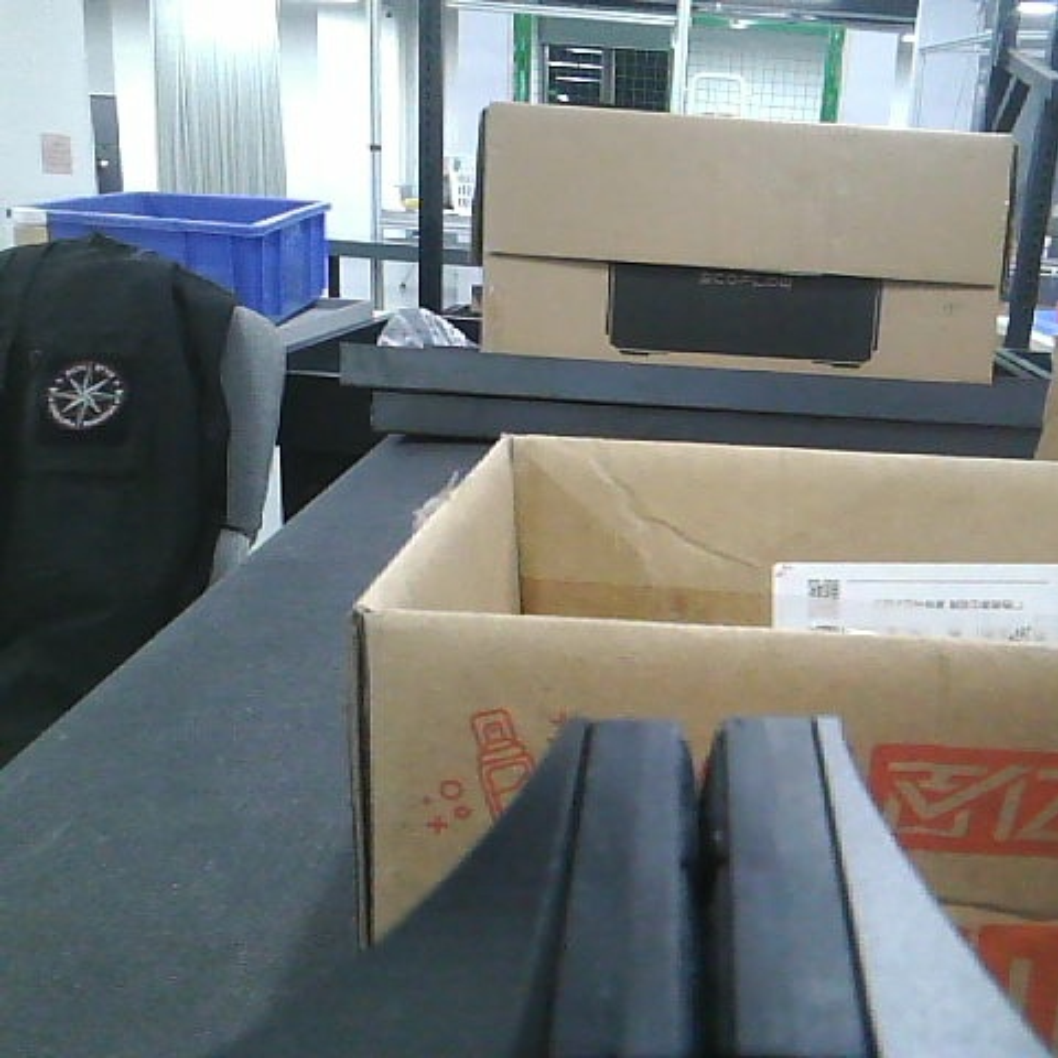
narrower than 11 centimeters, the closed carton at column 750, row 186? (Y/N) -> N
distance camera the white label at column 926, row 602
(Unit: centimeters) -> From the viewpoint of this photo, the white label at column 926, row 602 is 35.2 centimeters away.
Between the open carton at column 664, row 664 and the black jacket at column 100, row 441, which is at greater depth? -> In this photo, of the open carton at column 664, row 664 and the black jacket at column 100, row 441, the more distant one is the black jacket.
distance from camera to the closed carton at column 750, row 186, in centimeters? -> From the lens, the closed carton at column 750, row 186 is about 95.1 centimeters away.
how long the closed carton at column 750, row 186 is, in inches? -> The overall length of the closed carton at column 750, row 186 works out to 18.8 inches.
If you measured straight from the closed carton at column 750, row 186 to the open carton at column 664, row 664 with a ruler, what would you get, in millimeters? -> Going straight from the closed carton at column 750, row 186 to the open carton at column 664, row 664 covers 784 millimeters.
